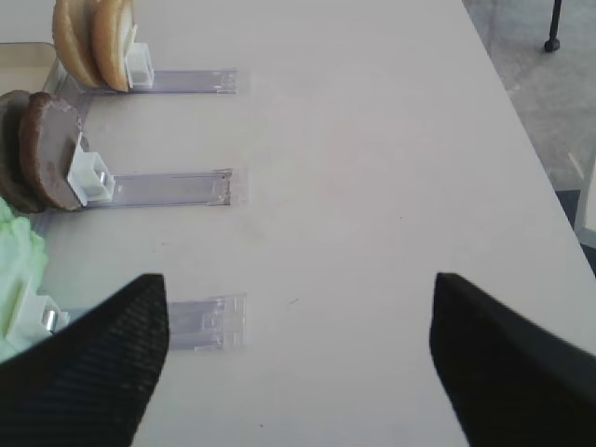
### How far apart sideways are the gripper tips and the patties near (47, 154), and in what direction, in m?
Roughly 0.155 m left for the patties near (47, 154).

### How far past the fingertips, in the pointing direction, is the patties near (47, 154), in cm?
17.2 cm ahead.

